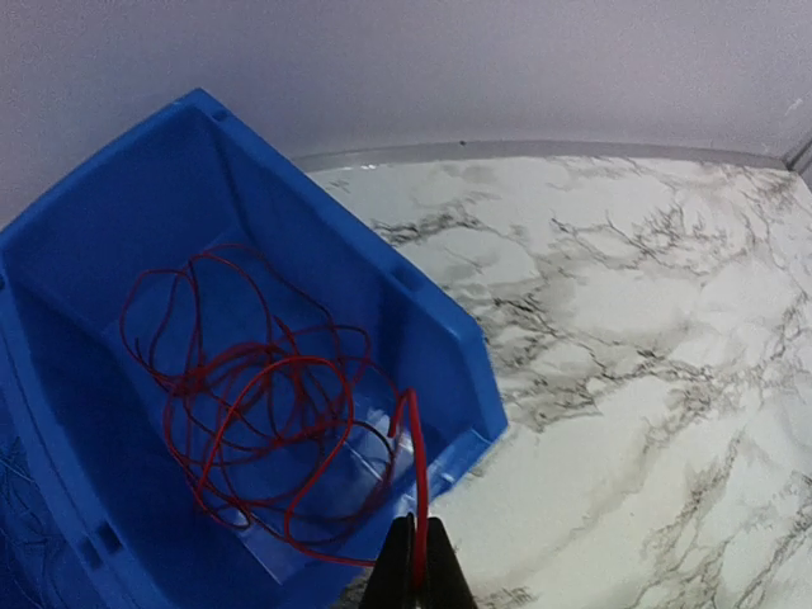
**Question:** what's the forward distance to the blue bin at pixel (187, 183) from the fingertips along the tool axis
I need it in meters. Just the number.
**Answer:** 0.177

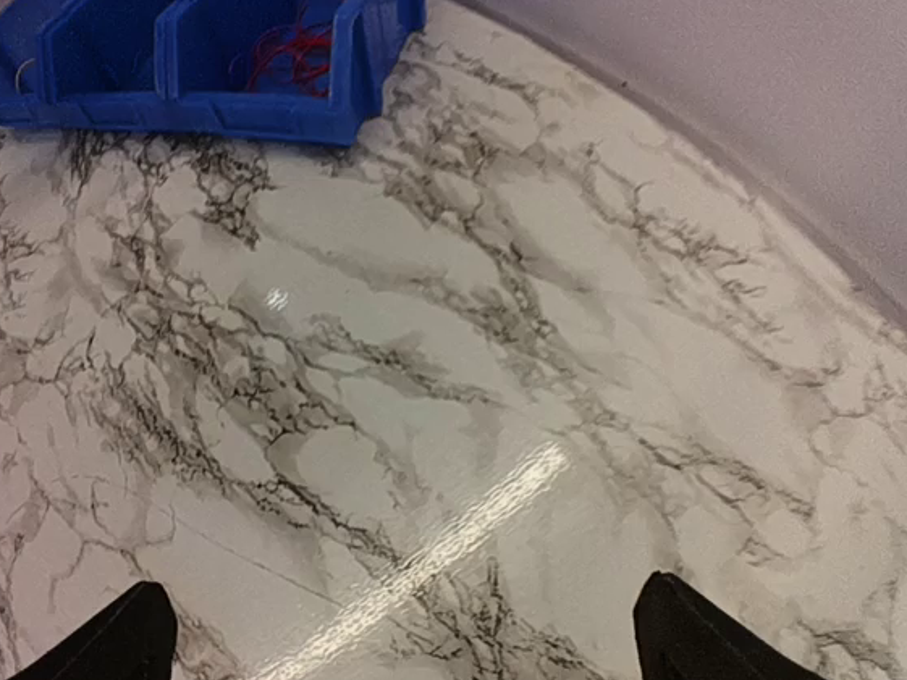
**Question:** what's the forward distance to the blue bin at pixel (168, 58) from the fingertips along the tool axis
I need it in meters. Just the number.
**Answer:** 0.361

